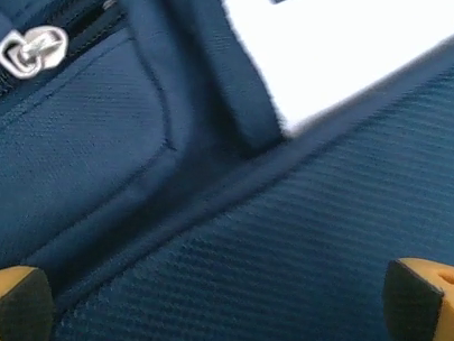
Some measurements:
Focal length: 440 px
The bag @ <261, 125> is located 39 mm from the end effector's fingertips.
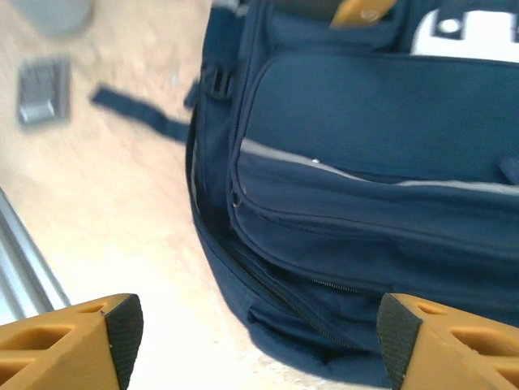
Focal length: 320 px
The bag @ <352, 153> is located 170 mm from the end effector's fingertips.
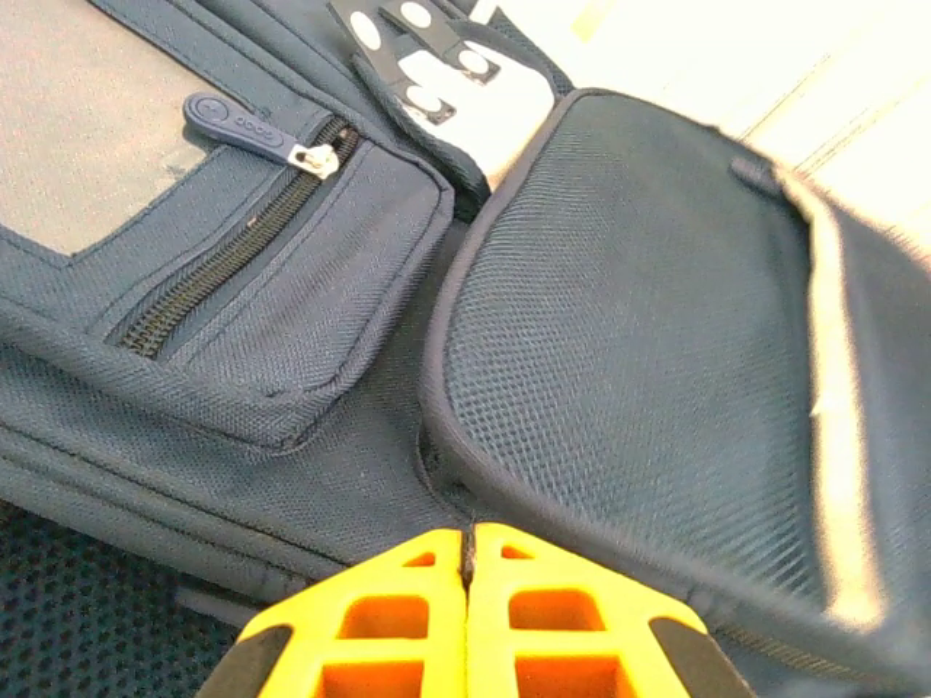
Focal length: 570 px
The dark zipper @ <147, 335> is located 77 mm from the end effector's fingertips.
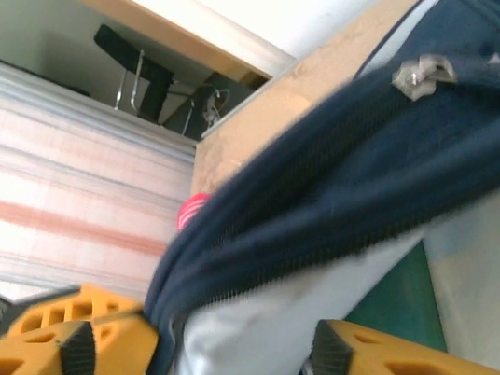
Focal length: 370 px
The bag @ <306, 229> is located 42 mm from the end effector's fingertips.
